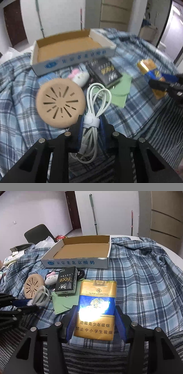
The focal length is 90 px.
Input: Depth ordering question: the chair located at (x=37, y=233) in front of the open cardboard box located at (x=81, y=261) relative to the camera?
Output: Nope.
Input: Let me know whether the green pouch located at (x=64, y=302) is farther from the camera than 400 mm.
Output: Nope.
Input: Is the black tissue pack located at (x=66, y=281) in front of point (x=110, y=279), as seen from the camera?
Output: Yep.
Input: how much further is point (x=160, y=235) than point (x=135, y=316) from the cam
Use millimetres.
Output: 507
Input: I'm wondering how far the blue plaid cloth located at (x=144, y=278) is from the open cardboard box located at (x=81, y=261). Use millimetres.
Output: 183
Input: What depth does the camera see the blue plaid cloth located at (x=144, y=278) at, in millimetres?
Output: 203
Input: What's the camera's distance to point (x=160, y=316), in millimetres?
Output: 126
Input: Figure out whether point (x=52, y=221) or point (x=119, y=329) is nearer the camera.
Output: point (x=119, y=329)
